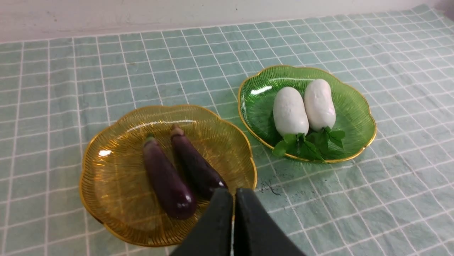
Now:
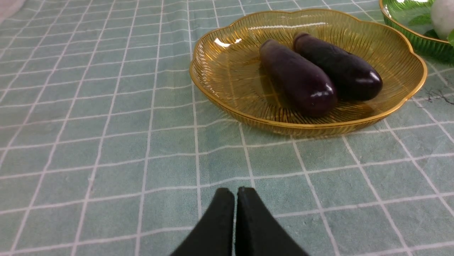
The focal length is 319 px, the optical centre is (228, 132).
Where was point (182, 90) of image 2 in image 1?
[74, 191]
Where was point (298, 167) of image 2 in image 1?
out of view
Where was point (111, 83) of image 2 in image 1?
[4, 187]
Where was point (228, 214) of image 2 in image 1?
on the gripper
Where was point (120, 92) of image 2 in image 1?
[14, 198]
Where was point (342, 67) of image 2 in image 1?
[200, 179]
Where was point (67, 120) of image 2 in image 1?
out of view
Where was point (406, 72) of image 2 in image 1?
[247, 174]
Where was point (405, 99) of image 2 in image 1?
hidden
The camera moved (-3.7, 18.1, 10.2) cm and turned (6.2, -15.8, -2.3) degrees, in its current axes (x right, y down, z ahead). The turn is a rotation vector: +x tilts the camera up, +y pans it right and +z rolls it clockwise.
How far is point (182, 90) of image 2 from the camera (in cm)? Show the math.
Same point in image 1: (74, 191)
Lens distortion: small
Corrected for the turn = (74, 191) rotated by (-6.2, 15.8, 2.3) degrees = (167, 217)
Parallax in y = 217 - 90 = 127 px
Pixels from centre = 217 - 132 = 85 px
Depth = (focal length · move down - pixels from centre · move ahead) / parallax = (319 · 18.1 - 85 · 10.2) / 127 = (5773.9 - 867) / 127 = 4906.9 / 127 = 38.6 cm
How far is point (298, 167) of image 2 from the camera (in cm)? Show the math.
Same point in image 1: out of view, so can't triangulate
Depth by eye ≈ 28.6 cm
